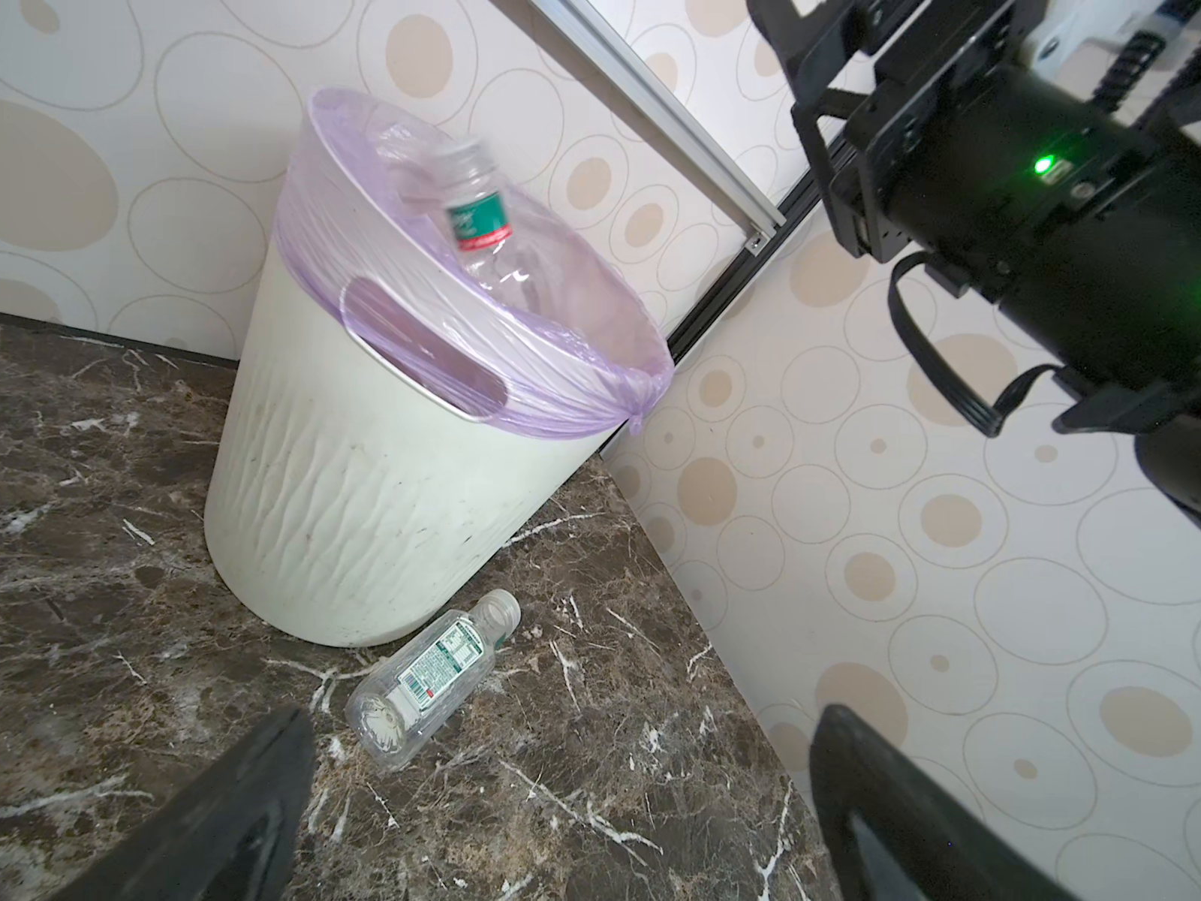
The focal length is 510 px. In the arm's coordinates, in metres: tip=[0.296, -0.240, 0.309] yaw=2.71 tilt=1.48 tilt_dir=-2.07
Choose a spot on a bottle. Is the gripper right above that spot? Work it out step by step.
Bottle: pixel (417, 686)
Spot straight below the gripper: below the picture
Gap right in the picture: about 0.053 m
Gap up in the picture: about 0.155 m
Picture right, in the arm's axes = (cos(yaw), sin(yaw)) = (cos(2.71), sin(2.71)) = (-0.908, 0.418)
Picture up, in the arm's axes = (-sin(yaw), cos(yaw)) = (-0.418, -0.908)
Move = gap right * picture right + gap up * picture up = 0.053 * (-0.908, 0.418) + 0.155 * (-0.418, -0.908) = (-0.113, -0.119) m
New position = tip + move = (0.296, -0.240) + (-0.113, -0.119) = (0.183, -0.359) m
Distance to move = sqrt((-0.113)^2 + (-0.119)^2) = 0.164 m
Lined up (within 0.02 m)? 0.164 >= 0.02, so no
